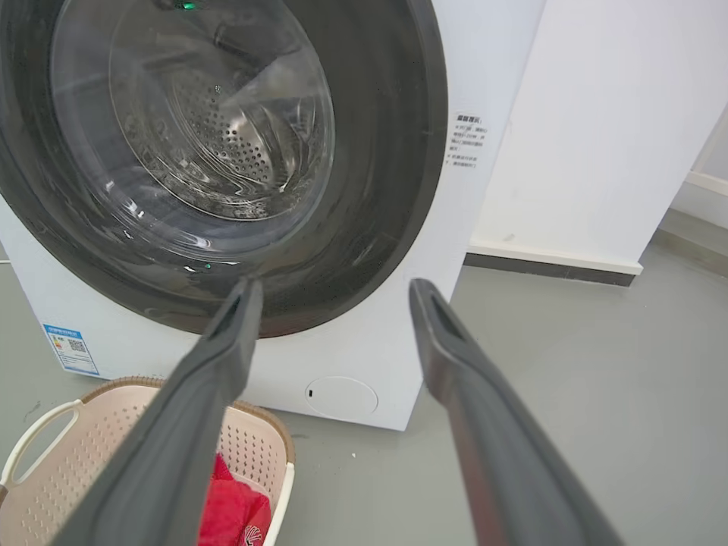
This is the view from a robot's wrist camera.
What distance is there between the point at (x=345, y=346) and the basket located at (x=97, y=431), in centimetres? 36.6
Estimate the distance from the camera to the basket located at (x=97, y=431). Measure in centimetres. 48.3
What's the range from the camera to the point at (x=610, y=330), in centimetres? 95.7
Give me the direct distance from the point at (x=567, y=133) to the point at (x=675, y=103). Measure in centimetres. 21.9
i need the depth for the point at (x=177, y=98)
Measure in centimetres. 39.8
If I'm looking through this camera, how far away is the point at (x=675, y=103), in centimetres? 84.6
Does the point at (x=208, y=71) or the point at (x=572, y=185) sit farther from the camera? point at (x=572, y=185)
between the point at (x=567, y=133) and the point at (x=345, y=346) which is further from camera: point at (x=567, y=133)
